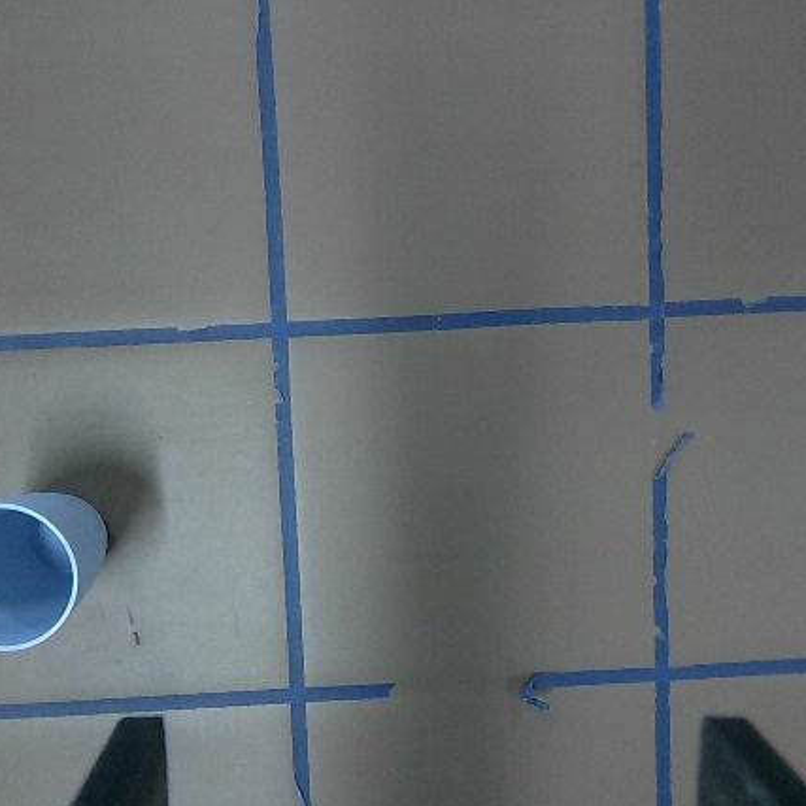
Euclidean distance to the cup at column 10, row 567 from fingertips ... 44.3 cm
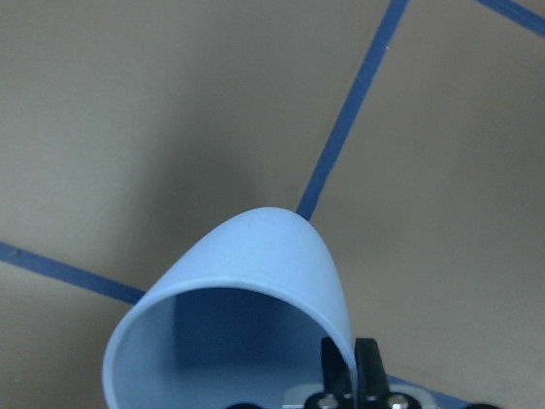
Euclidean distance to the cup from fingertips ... 7.2 cm
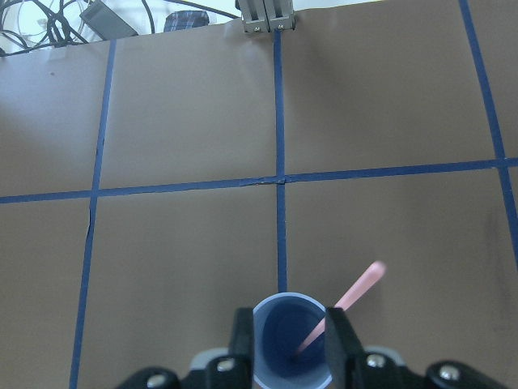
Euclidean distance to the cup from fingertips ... 24.5 cm
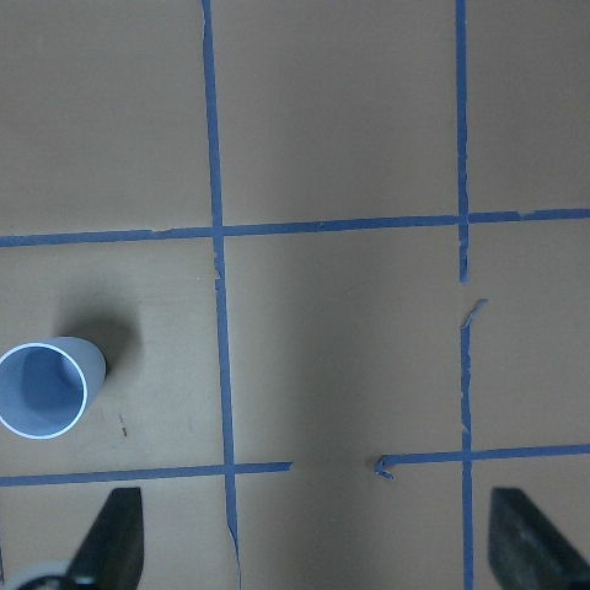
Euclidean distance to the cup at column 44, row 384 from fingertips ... 44.7 cm
